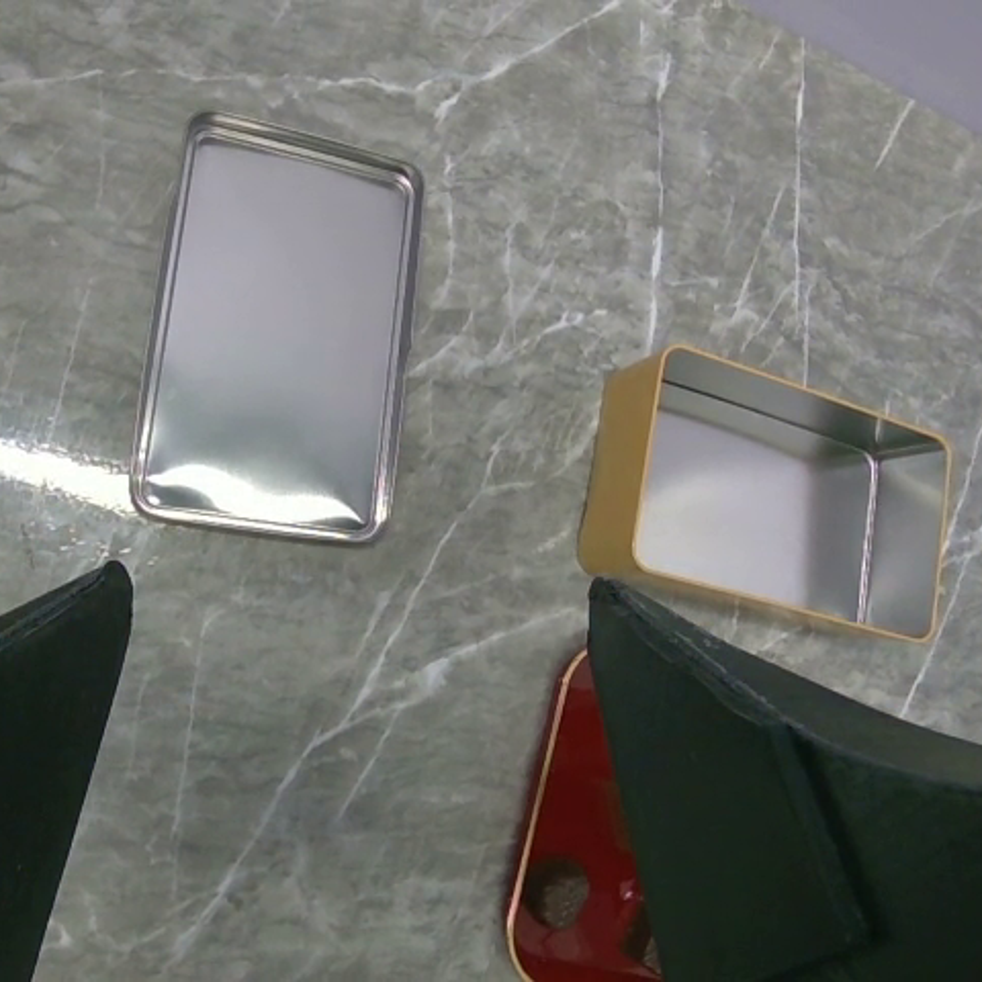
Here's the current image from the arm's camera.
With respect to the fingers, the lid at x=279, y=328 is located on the left.
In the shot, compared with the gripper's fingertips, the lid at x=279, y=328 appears higher.
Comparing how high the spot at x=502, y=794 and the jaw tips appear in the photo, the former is lower.
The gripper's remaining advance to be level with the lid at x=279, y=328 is 225 mm.
